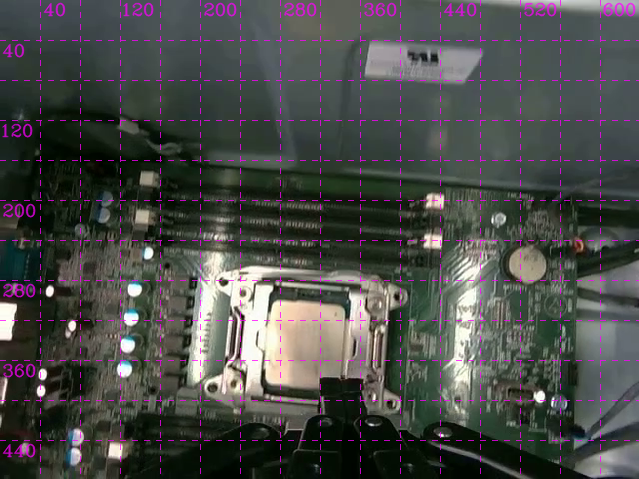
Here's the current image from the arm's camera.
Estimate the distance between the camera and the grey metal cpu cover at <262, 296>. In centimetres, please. 20.6 centimeters.
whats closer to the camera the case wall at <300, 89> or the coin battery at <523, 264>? The case wall.
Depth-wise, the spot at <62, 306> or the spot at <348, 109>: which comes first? The spot at <348, 109>.
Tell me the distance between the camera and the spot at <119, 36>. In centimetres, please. 11.1 centimeters.
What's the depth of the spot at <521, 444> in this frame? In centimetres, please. 20.3 centimeters.
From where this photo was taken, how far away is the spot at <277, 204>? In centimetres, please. 21.6 centimeters.
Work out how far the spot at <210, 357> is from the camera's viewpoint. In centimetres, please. 20.9 centimeters.
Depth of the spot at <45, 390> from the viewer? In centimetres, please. 19.7 centimeters.
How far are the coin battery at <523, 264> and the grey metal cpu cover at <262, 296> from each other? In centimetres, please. 13.8 centimeters.
